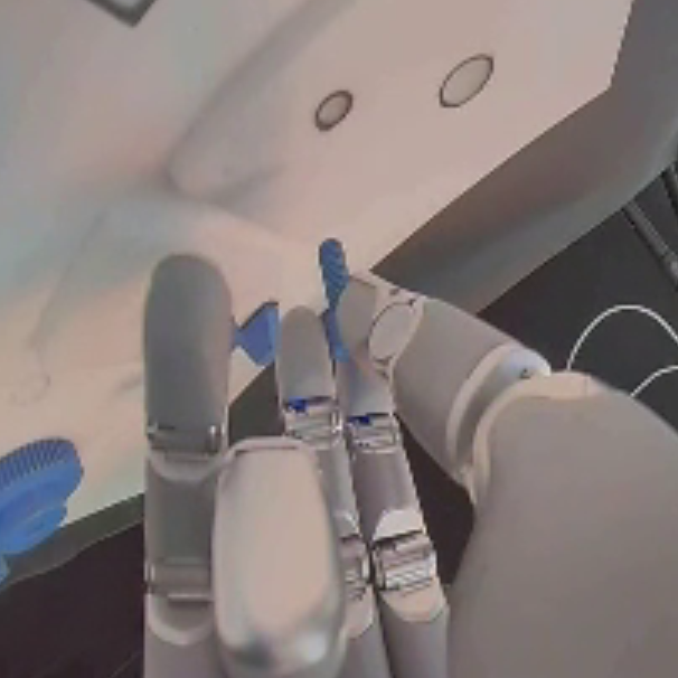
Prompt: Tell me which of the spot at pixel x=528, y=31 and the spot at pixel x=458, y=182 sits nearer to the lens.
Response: Going with the spot at pixel x=528, y=31.

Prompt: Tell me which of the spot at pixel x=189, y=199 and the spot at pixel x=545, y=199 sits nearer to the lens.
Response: Going with the spot at pixel x=189, y=199.

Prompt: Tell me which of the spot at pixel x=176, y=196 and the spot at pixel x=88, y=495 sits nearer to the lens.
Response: Going with the spot at pixel x=176, y=196.

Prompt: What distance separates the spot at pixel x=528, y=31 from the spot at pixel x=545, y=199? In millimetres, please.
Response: Somewhere around 229 millimetres.

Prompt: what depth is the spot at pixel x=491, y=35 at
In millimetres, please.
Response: The camera is 139 millimetres from the spot at pixel x=491, y=35.

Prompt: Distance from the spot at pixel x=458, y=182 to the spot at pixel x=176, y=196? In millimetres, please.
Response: Straight line: 152 millimetres.

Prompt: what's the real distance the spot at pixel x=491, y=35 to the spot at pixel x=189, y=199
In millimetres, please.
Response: About 104 millimetres, straight-line.

